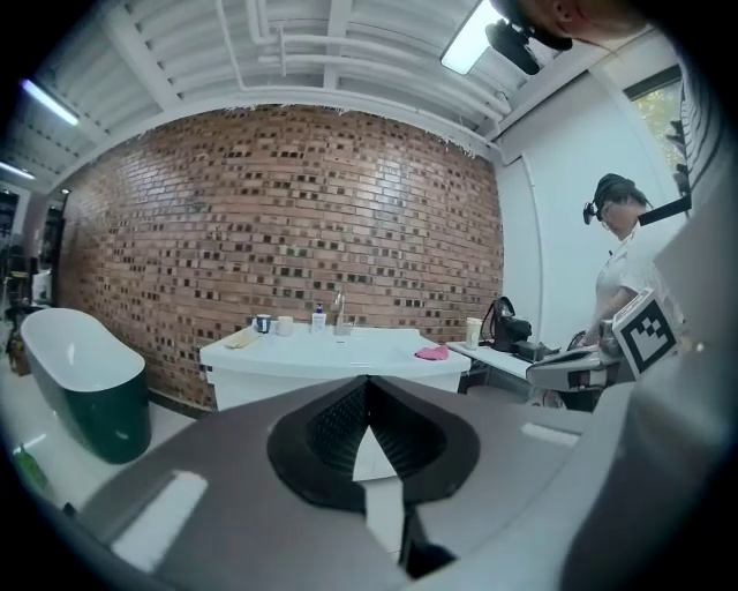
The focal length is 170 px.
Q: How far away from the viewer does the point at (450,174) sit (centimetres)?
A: 114.2 cm
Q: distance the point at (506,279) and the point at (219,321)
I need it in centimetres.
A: 225.8 cm
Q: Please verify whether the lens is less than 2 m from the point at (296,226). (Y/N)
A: Y
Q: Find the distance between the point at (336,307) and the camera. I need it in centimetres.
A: 98.5 cm
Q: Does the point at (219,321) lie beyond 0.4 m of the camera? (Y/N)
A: Y
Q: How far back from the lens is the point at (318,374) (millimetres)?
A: 491 mm
